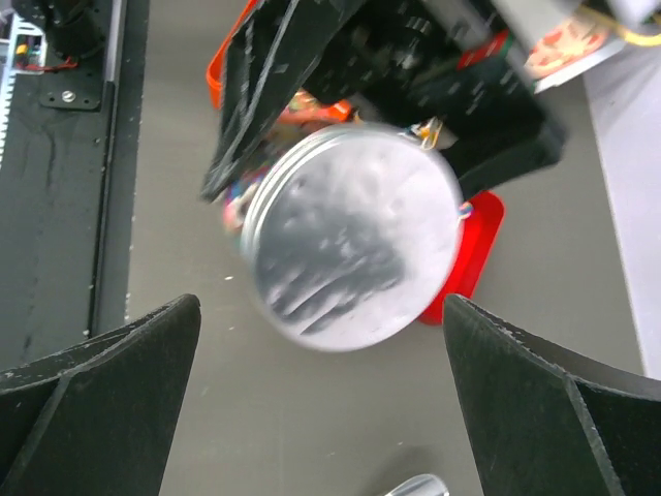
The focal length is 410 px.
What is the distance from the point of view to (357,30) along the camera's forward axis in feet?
0.577

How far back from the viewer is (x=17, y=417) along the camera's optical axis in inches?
2.46

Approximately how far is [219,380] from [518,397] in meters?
0.439

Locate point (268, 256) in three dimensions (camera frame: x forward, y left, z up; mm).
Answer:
(134, 21, -2)

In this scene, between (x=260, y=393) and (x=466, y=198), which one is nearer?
(x=466, y=198)

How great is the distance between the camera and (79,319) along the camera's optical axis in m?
0.462

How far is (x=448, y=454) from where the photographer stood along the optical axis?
502 millimetres

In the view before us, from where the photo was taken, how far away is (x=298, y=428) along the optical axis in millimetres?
479

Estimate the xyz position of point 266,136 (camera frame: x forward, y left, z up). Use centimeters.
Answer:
(18.0, 2.8, 5.1)

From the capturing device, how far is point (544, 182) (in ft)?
2.040

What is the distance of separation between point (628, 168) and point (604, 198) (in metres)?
0.053

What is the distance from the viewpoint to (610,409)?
0.062 m

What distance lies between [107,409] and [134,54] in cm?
60.6

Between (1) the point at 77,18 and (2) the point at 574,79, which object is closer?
(1) the point at 77,18

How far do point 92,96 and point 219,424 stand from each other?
1.448 ft

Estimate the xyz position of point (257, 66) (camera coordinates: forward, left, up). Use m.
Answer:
(0.175, 0.032, 0.080)

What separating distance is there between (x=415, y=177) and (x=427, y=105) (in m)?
0.064

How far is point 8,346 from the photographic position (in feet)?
1.448

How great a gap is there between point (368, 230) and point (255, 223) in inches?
1.59

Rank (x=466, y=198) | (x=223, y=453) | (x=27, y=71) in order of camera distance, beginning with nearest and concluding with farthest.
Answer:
(x=466, y=198)
(x=223, y=453)
(x=27, y=71)

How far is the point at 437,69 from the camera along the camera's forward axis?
0.179 meters

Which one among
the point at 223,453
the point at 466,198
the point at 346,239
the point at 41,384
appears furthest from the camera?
the point at 223,453
